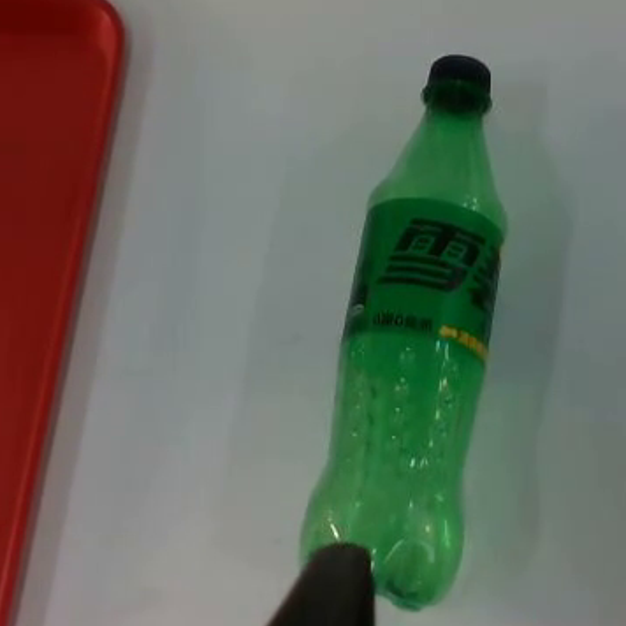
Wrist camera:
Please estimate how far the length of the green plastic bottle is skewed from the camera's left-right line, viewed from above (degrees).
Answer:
78
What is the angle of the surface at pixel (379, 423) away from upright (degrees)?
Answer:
78
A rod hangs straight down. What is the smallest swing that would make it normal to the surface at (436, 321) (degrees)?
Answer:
20
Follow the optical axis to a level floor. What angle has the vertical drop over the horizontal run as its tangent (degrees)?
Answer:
65
